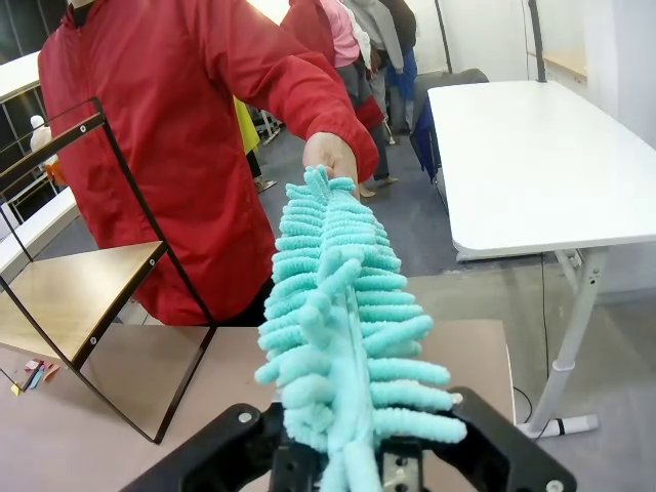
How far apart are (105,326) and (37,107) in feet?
23.055

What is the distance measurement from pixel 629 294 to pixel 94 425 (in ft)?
5.924

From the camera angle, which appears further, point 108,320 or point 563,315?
point 563,315

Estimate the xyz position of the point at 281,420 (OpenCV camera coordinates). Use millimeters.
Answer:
(-13, 46, 95)

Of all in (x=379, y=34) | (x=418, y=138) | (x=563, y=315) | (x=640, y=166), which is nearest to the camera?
(x=640, y=166)

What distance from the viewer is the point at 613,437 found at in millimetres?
818

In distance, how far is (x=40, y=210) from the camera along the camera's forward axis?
71.66 inches

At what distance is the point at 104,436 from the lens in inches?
15.57

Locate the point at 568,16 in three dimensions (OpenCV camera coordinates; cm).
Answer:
(205.9, -206.1, 219.3)

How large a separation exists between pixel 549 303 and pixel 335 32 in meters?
1.895

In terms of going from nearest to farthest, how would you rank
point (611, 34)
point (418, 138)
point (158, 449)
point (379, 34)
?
point (158, 449), point (611, 34), point (418, 138), point (379, 34)

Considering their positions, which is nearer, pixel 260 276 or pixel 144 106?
pixel 144 106

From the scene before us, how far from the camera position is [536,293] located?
55.75 inches

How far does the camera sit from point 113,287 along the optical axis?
1.230ft

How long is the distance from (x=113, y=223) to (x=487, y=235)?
69.2cm

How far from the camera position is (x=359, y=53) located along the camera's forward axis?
200.1 centimetres

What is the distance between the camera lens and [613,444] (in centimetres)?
80.1

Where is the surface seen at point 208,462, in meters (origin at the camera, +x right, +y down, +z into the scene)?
(-0.031, 0.052, 0.080)

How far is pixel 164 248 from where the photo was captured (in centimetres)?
43.3

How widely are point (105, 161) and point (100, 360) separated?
1.171 ft

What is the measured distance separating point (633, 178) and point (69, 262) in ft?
3.441

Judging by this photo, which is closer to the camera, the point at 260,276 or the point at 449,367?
the point at 449,367

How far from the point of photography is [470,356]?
37.9cm
